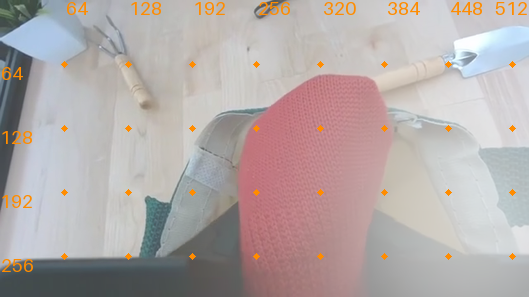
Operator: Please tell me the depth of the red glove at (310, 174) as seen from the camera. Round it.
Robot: Estimated at 7 cm.
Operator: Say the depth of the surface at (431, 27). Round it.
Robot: 25 cm, roughly.
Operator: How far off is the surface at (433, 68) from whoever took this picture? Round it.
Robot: Estimated at 23 cm.
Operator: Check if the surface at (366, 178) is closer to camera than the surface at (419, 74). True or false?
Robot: True
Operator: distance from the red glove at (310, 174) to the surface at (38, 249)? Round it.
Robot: I get 37 cm.
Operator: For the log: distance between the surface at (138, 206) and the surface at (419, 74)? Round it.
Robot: ~30 cm
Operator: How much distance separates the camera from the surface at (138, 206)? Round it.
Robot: The depth is 28 cm.
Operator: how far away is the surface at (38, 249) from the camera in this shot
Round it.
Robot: It's 30 cm away.
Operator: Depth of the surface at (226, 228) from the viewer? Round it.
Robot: Maybe 7 cm.
